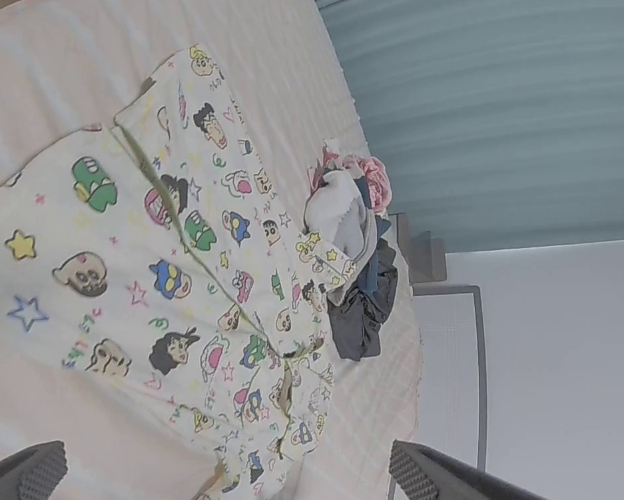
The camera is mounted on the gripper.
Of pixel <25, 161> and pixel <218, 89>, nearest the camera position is pixel <25, 161>.
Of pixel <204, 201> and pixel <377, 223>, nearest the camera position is pixel <204, 201>.
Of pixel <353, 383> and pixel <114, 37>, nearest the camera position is pixel <114, 37>.
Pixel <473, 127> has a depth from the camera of 167.7 cm.
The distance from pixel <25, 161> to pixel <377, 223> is 76.7 cm.
